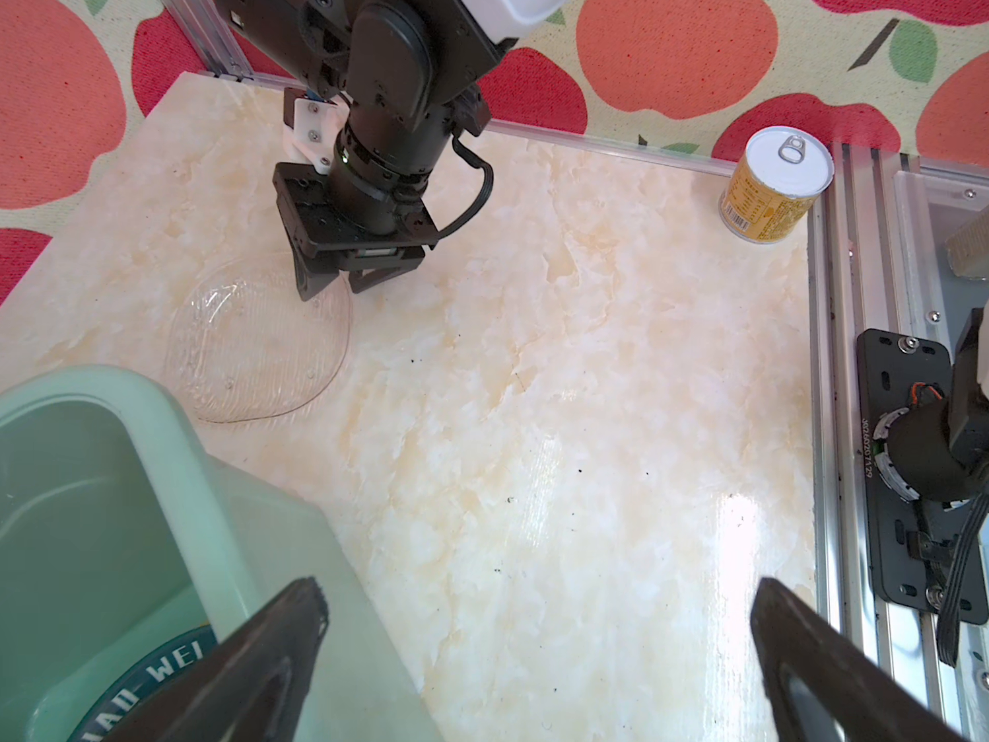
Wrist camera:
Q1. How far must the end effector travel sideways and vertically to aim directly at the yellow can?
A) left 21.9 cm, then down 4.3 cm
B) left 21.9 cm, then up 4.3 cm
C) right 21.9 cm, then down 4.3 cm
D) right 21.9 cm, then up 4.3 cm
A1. D

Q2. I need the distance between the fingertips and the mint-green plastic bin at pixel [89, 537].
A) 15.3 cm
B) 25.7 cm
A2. B

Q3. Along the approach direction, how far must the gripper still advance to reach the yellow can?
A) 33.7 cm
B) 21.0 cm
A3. A

